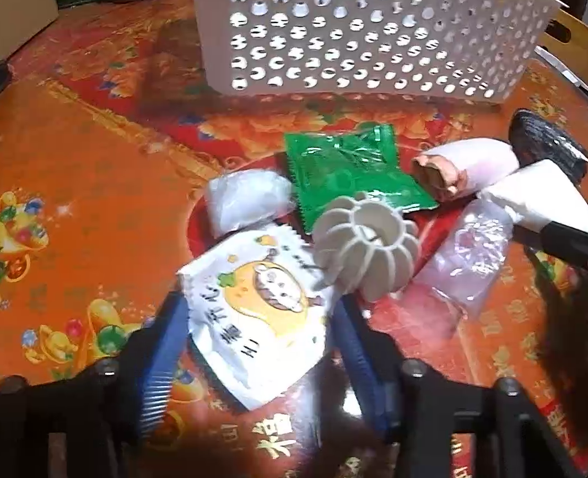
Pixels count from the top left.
Question: Of the two, the spot at (x=201, y=232) and the spot at (x=201, y=274), which is closest to the camera?
Answer: the spot at (x=201, y=274)

Question: Tell me the distance from the viewpoint to the spot at (x=78, y=163).
Answer: 0.177 metres

Question: Say how far the spot at (x=201, y=274) is from the spot at (x=78, y=163).
Answer: 0.124 metres

Question: Could you estimate how far the spot at (x=84, y=191) is from the camera?
Answer: 0.165 metres

Question: From the camera's viewpoint, is the spot at (x=406, y=401) closer in than the spot at (x=402, y=61)?
Answer: yes

Question: How much distance separates the camera from the spot at (x=323, y=170)?
Answer: 0.171 metres

Question: Work out how far the spot at (x=402, y=61) is from the spot at (x=84, y=191).
Answer: 0.219 metres

